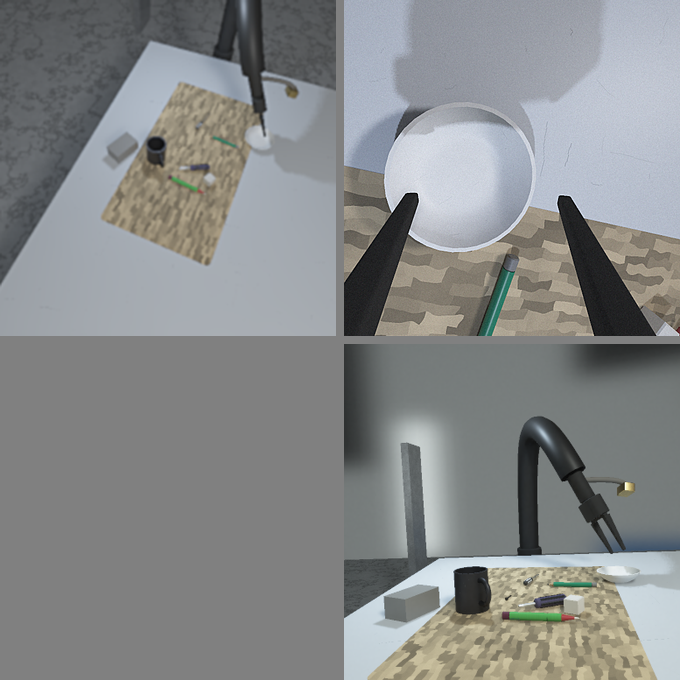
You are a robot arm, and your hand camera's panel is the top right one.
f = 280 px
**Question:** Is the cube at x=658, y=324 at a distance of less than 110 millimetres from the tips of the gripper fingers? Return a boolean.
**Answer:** false

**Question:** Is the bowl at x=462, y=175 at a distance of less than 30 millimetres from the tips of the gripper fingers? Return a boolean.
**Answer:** false

